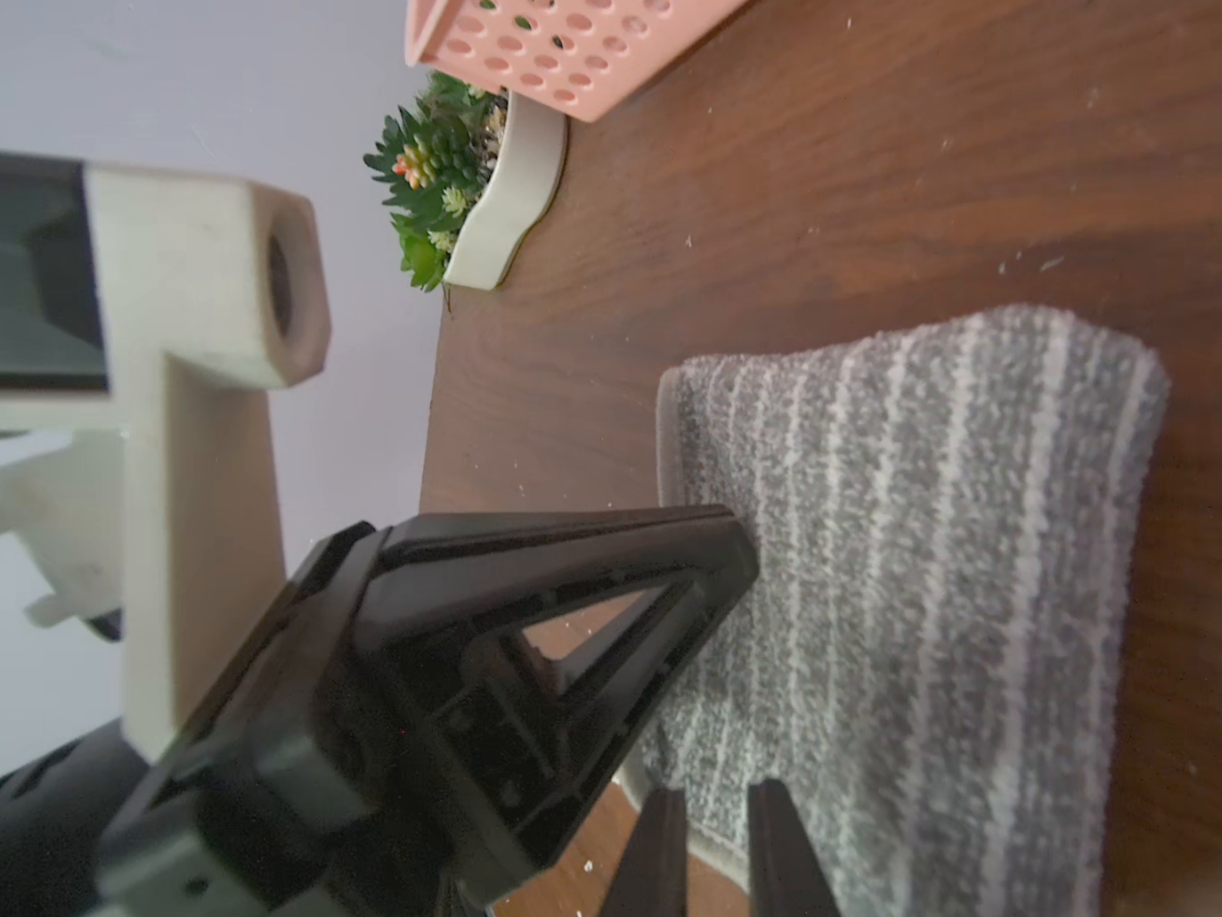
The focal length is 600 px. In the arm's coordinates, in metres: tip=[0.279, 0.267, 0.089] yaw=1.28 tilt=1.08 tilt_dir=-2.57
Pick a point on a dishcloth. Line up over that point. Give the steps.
Dishcloth: pixel (926, 539)
Going straight down, the gripper lands at: (870, 769)
Gap right in the image ≈ 0.018 m
Gap up in the image ≈ 0.041 m
Image right, in the arm's axes = (cos(yaw), sin(yaw)) = (cos(1.28), sin(1.28)) = (0.287, 0.958)
Image up, in the arm's axes = (-sin(yaw), cos(yaw)) = (-0.958, 0.287)
Move = gap right * image right + gap up * image up = 0.018 * (0.287, 0.958) + 0.041 * (-0.958, 0.287) = (-0.034, 0.029) m
Goal = tip + move = (0.279, 0.267) + (-0.034, 0.029) = (0.245, 0.296) m
Length of the move = sqrt((-0.034)^2 + 0.029^2) = 0.045 m
Lined up before the move (within 0.02 m)? 0.045 >= 0.02, so no
